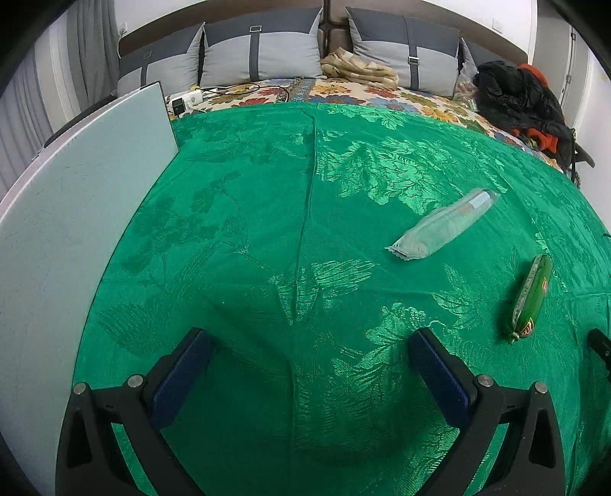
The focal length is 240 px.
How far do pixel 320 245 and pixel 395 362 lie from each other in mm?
80

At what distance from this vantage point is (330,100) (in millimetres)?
549

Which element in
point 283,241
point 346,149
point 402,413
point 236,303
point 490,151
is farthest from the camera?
point 490,151

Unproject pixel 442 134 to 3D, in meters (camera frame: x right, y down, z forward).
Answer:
(0.197, -0.186, 0.265)

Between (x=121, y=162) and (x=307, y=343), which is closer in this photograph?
(x=307, y=343)

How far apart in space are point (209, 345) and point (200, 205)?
0.115 metres

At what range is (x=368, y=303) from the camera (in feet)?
0.396

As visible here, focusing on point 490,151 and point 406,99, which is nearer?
point 490,151

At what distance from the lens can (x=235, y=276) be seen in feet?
0.430

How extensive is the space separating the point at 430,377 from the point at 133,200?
251 mm

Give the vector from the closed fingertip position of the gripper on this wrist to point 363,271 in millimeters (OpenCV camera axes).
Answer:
(32, -30, 2)

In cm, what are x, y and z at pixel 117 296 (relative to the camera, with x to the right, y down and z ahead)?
(-13.1, 2.3, 12.1)

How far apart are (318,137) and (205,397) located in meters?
0.253

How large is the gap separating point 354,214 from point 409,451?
0.485 ft

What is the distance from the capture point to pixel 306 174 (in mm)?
189

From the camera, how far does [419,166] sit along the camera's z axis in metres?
0.203

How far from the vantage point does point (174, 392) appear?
0.068 metres

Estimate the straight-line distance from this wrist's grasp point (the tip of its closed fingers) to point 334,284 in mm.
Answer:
27

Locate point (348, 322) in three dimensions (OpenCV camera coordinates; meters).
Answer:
(0.021, 0.030, 0.115)

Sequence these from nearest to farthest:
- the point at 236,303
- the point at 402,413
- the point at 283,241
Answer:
the point at 402,413, the point at 236,303, the point at 283,241

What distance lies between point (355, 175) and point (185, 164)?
0.580ft

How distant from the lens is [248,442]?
0.261 ft

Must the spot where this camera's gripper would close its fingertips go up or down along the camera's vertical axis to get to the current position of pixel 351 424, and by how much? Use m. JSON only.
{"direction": "down", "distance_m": 0.037}

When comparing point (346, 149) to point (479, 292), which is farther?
point (346, 149)

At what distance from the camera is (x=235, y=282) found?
5.07 inches

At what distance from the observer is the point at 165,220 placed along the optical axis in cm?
16.2

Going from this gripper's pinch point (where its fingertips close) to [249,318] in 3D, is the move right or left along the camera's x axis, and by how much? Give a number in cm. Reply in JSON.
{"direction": "left", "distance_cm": 3.0}
